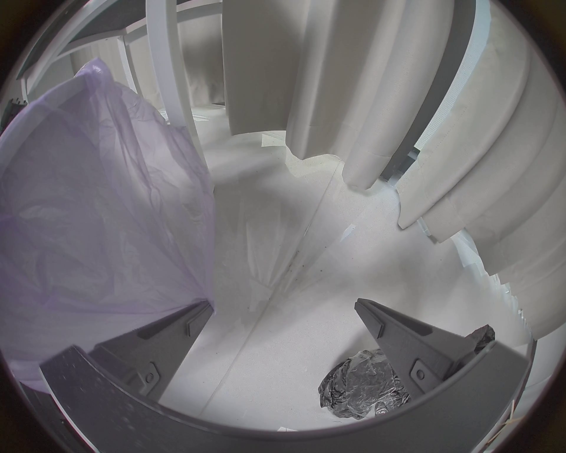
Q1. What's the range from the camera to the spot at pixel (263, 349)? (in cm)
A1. Its depth is about 16.4 cm.

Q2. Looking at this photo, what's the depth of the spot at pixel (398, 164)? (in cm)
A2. Somewhere near 31.1 cm.

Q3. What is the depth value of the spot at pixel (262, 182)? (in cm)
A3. It's 30.7 cm away.

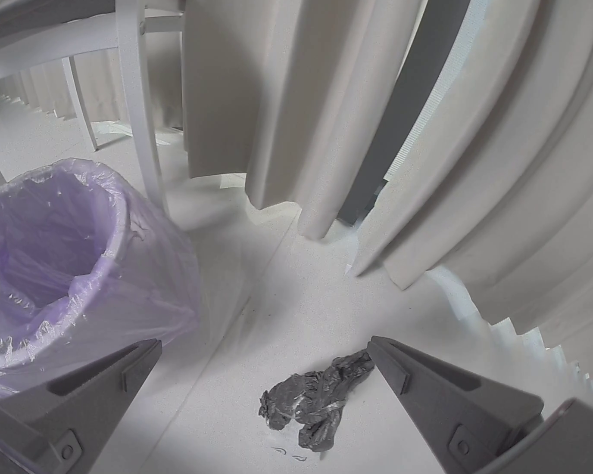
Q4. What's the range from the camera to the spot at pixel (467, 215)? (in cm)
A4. Its depth is about 30.7 cm.

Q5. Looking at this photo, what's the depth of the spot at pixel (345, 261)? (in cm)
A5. Somewhere near 50.7 cm.

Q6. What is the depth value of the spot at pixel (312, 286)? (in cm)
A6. It's 44.2 cm away.

